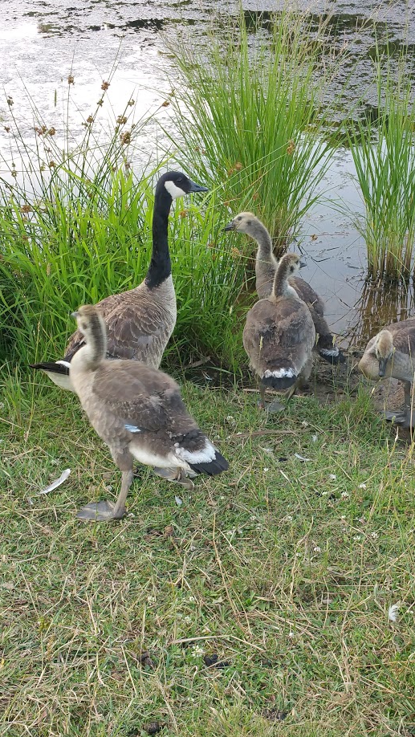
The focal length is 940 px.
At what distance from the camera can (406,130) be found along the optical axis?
23.0 feet

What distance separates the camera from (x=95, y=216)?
233 inches

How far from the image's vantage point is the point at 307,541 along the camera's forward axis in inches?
173

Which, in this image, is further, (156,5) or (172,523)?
(156,5)

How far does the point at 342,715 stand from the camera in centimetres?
346

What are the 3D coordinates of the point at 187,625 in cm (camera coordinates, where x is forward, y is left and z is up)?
(392, 9, -109)

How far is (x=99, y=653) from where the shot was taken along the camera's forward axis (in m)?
3.81

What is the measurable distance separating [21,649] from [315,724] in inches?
50.3

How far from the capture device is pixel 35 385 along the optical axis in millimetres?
5505

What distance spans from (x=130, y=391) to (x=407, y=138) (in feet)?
11.4

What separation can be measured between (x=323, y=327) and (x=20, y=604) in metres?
3.17

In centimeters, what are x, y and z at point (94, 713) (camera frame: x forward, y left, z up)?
(350, 43, -131)

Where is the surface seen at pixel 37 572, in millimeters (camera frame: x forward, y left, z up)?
(4244, 775, -926)

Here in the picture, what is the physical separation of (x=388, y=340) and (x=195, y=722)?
2943mm

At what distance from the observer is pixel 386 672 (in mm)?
3636

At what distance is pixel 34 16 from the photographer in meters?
12.3

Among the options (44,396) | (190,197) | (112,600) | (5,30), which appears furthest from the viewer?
(5,30)

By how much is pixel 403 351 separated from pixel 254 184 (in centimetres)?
205

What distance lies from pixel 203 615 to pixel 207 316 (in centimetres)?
268

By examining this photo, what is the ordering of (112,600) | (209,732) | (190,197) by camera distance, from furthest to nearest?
(190,197)
(112,600)
(209,732)

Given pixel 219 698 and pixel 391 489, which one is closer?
pixel 219 698

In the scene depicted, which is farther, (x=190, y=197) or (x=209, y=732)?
(x=190, y=197)

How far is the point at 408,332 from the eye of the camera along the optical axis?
227 inches
